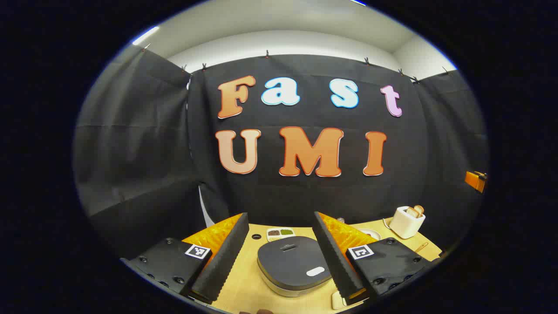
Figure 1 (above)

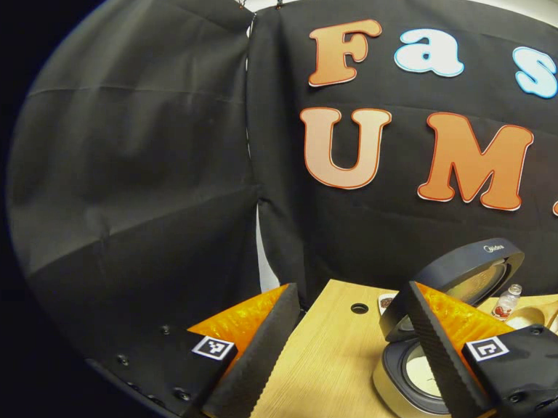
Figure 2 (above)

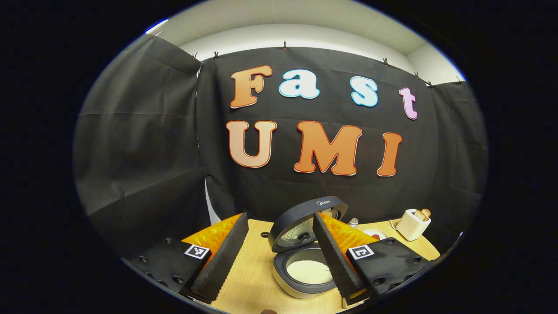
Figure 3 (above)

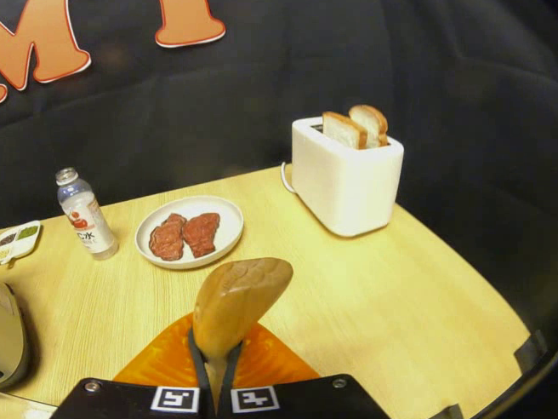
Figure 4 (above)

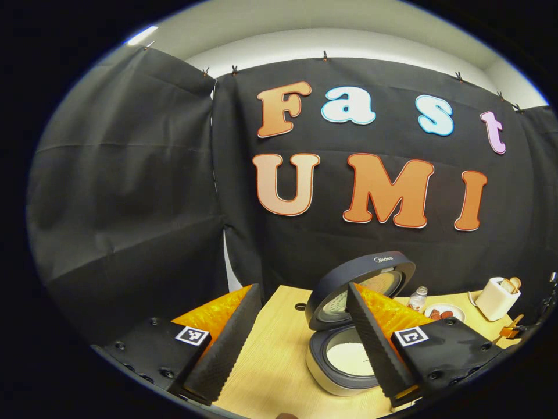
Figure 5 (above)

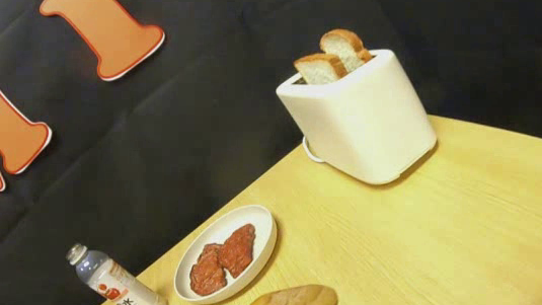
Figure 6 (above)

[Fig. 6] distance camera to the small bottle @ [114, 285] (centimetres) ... 41.7
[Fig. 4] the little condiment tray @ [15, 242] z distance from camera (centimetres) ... 42.2
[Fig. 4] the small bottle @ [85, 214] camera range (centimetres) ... 36.5
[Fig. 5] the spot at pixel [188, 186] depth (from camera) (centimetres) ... 77.5
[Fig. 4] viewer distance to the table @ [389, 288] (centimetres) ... 33.2
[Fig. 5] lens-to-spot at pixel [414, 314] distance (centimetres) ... 7.4
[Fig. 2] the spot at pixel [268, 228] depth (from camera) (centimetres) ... 99.9
